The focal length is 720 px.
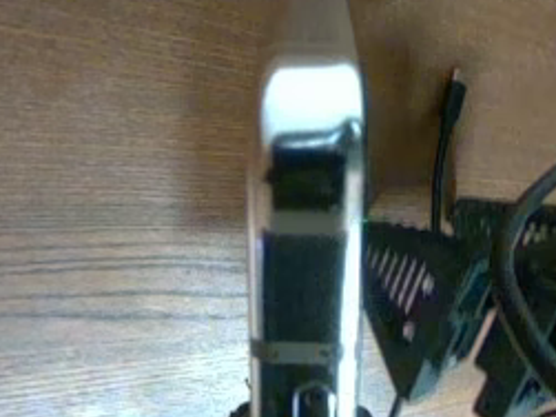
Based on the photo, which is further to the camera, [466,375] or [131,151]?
[466,375]

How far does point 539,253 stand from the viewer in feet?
0.859

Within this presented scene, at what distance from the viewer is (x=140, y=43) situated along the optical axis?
25.3 cm

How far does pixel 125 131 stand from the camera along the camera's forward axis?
258 millimetres

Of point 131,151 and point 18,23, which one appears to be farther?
point 131,151

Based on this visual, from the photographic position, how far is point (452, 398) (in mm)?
431

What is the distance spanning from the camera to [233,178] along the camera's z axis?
29.2 centimetres

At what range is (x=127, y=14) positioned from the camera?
9.74 inches

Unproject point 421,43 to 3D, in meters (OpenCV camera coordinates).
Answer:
(0.068, -0.078, 0.336)

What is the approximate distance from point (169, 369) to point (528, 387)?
0.461 ft

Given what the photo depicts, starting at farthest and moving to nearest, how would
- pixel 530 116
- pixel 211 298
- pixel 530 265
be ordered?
1. pixel 530 116
2. pixel 211 298
3. pixel 530 265

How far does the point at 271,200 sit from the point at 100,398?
0.797ft

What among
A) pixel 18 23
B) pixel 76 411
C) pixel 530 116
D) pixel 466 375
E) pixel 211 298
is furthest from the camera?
pixel 466 375

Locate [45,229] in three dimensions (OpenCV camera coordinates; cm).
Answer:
(-7.9, 0.7, 25.1)

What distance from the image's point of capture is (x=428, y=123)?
1.160 ft

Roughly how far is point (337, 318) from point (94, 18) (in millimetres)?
203

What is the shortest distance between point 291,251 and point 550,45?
383 mm

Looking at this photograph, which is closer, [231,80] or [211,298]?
[231,80]

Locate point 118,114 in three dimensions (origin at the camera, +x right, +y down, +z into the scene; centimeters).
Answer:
(-5.6, -3.3, 25.6)

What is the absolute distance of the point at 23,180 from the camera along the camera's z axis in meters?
0.241

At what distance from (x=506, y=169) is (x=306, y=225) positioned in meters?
0.367

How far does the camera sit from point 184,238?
286 mm
